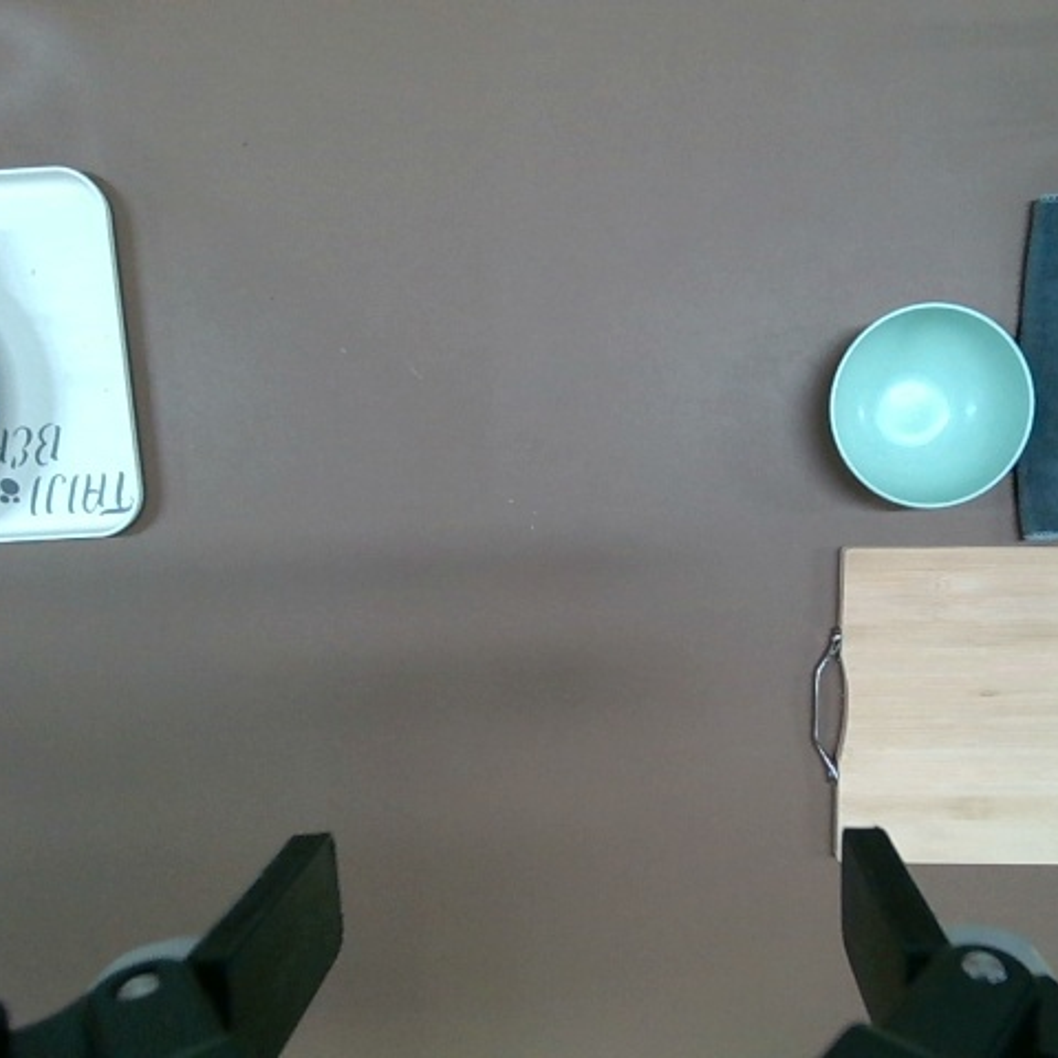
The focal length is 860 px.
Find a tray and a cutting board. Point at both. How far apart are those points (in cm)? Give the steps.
Tray: at (23, 232), depth ≈ 61.2 cm
Cutting board: at (1008, 717), depth ≈ 61.8 cm
Gap across the image ≈ 79.7 cm
Depth gap = 61.8 - 61.2 = 0.6 cm
Distance = sqrt(gap across the image^2 + depth gap^2) = sqrt(79.7^2 + 0.6^2) = 79.7 cm
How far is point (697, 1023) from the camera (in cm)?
65.9
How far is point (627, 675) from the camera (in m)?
0.63
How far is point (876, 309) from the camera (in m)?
0.60
